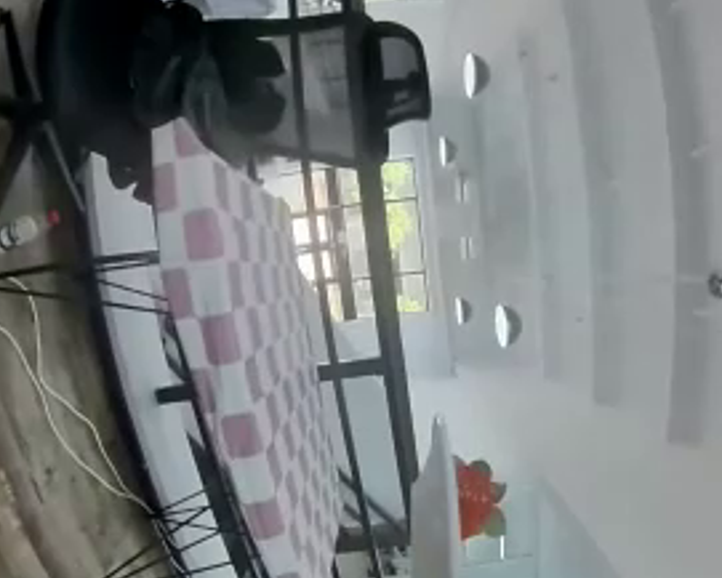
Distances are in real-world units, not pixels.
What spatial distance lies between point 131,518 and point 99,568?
26.0 centimetres

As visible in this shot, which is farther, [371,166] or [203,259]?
[371,166]

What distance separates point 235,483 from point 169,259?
451 mm

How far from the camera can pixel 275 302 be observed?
42.22 inches

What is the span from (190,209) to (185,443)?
1.294 meters

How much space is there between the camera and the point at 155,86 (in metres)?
0.973

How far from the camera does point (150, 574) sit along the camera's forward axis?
1279 millimetres

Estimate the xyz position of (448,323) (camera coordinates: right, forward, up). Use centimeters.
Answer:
(187.2, 856.0, -70.2)

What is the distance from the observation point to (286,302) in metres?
1.178

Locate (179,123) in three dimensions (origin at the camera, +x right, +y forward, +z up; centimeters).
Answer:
(-32.9, 74.4, 31.0)

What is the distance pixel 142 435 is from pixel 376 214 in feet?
3.899

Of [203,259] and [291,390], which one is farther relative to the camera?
[291,390]

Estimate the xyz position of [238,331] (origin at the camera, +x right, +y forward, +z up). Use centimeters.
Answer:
(-23.7, 78.4, -7.6)

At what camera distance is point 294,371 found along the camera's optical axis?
1.137 meters

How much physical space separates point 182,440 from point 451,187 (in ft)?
24.901

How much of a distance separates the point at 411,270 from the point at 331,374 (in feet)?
23.797

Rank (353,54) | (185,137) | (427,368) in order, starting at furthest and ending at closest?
1. (427,368)
2. (353,54)
3. (185,137)

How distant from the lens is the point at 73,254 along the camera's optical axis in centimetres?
140.5

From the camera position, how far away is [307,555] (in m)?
0.851

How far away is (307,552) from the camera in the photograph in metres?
0.856

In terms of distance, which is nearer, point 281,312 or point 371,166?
point 281,312

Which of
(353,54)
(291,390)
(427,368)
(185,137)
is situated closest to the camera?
(185,137)

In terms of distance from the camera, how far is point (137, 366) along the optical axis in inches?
58.10
